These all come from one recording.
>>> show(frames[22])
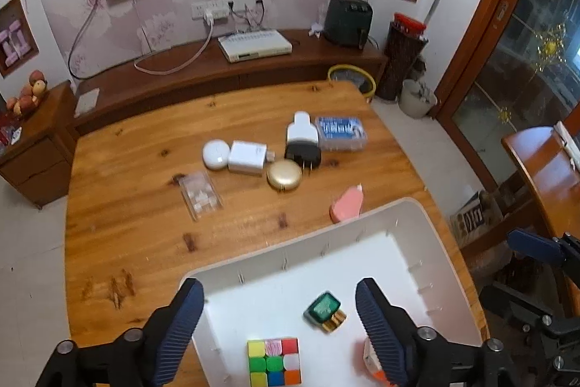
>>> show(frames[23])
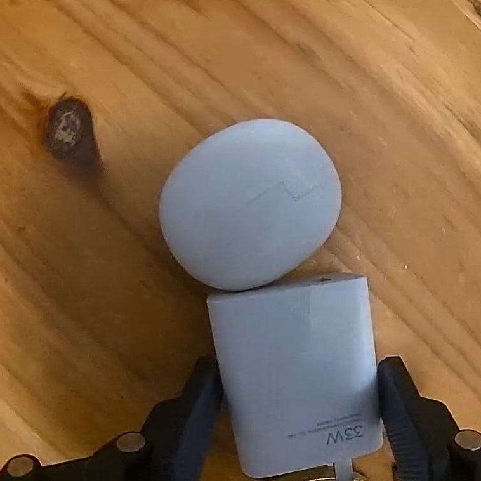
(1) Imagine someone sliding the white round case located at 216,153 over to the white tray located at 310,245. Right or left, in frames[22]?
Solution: right
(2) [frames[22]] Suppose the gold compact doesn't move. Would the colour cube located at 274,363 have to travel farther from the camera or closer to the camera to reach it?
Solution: farther
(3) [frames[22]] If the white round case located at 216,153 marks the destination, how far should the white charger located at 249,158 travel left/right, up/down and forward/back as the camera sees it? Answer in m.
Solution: left: 0.054, up: 0.010 and forward: 0.006
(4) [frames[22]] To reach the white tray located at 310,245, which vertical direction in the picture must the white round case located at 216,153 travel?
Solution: down
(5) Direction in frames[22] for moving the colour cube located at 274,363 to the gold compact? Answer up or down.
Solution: up
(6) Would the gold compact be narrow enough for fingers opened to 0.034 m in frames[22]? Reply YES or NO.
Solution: NO
